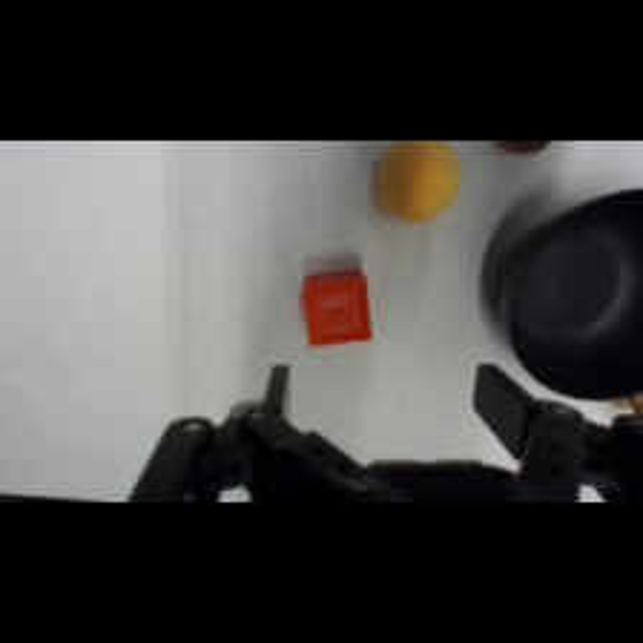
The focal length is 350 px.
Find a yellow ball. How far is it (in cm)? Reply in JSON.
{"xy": [417, 179], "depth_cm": 26.1}
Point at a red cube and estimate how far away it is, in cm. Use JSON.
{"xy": [337, 308], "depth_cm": 29.6}
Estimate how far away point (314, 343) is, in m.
0.303
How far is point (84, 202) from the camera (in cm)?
32.6
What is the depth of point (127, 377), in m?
0.377
